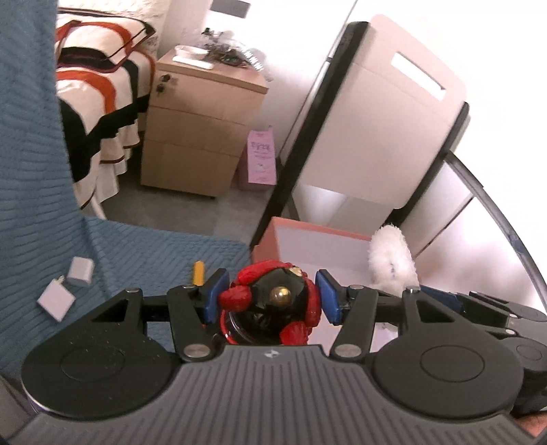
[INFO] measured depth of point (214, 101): 0.830 metres
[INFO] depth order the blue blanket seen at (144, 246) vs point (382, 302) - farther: The blue blanket seen at (144, 246)
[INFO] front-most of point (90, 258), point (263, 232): Point (90, 258)
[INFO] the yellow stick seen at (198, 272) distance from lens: 0.436 metres
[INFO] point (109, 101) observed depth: 0.548 metres
